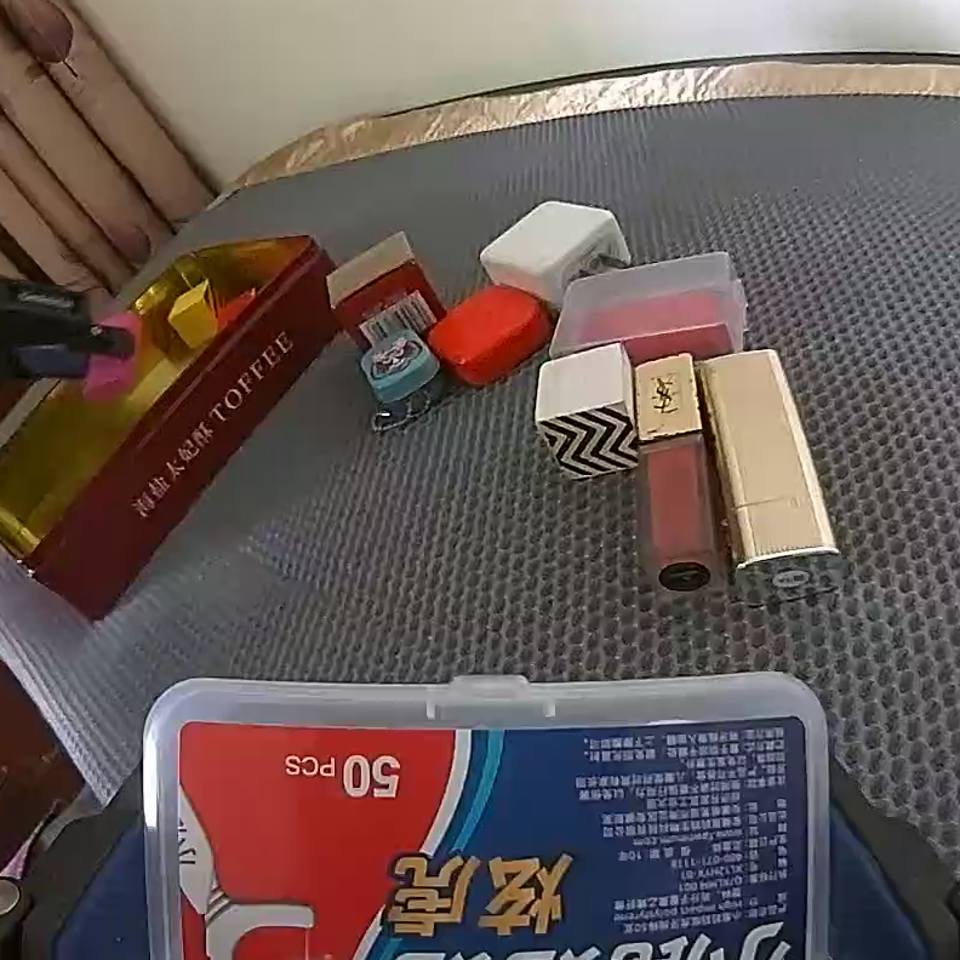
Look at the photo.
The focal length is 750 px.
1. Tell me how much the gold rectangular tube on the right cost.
I can't tell what it cost from the photo.
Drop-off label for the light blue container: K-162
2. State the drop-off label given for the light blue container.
The drop-off label for the light blue container is K-162.
3. Which of these is closer to the viewer: the red case located at 487,333 or the red-sided tin located at 203,440? Answer in a sentence.
The red case located at 487,333 and the red-sided tin located at 203,440 differ in depth, and the closer of them is the red case.
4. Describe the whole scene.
Several small items, including cosmetics, a white block-shaped item, and small red and light blue containers, sit on a grey textured surface. On the left is an open dark red toffee box with a gold interior and a few colourful pieces at it, with a dark gripper-like tool reaching in. A clear plastic case with a red and blue label fills the bottom of the view.
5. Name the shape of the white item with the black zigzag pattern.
Roughly a cube
